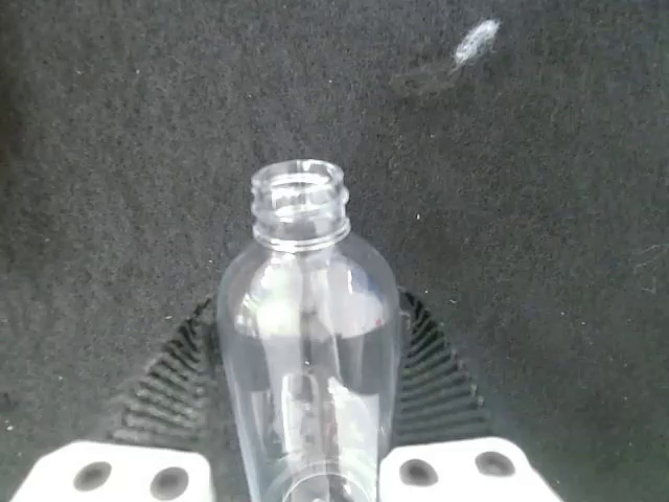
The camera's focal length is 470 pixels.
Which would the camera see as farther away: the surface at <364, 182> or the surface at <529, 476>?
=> surface at <364, 182>
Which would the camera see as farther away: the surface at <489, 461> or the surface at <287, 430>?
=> surface at <287, 430>
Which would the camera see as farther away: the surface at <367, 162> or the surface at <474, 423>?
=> surface at <367, 162>
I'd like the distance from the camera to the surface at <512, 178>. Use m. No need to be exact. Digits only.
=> 0.15
